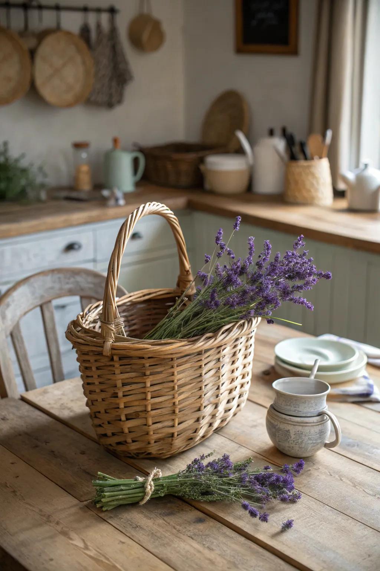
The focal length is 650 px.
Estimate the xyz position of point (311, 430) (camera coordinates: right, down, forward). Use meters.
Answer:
(0.20, 0.24, 1.08)

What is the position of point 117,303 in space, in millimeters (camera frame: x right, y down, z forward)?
(-143, 35, 1274)

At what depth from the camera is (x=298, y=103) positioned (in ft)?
10.3

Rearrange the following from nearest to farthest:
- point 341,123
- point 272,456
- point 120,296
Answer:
point 272,456 < point 120,296 < point 341,123

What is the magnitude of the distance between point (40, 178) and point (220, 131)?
981mm

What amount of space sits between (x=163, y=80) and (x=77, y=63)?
0.63 m

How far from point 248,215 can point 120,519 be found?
188cm

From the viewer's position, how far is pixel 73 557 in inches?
34.6

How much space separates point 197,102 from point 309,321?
5.32 ft

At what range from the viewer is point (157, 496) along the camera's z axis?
100 centimetres

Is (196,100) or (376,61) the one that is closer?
(376,61)

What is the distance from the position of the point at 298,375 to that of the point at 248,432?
243mm

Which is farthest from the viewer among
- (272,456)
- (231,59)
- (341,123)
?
(231,59)

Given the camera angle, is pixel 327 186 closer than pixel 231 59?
Yes

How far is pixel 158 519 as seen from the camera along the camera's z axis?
37.6 inches

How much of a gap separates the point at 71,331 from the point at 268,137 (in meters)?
2.18

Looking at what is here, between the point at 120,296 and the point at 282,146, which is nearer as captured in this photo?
the point at 120,296

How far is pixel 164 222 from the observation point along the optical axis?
2.97 meters

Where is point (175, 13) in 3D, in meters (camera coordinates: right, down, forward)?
(-0.08, -1.49, 3.56)

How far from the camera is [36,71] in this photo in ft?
9.85

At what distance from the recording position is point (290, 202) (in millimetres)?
2895

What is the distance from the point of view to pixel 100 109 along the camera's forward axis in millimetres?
3371

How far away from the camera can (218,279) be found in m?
1.11
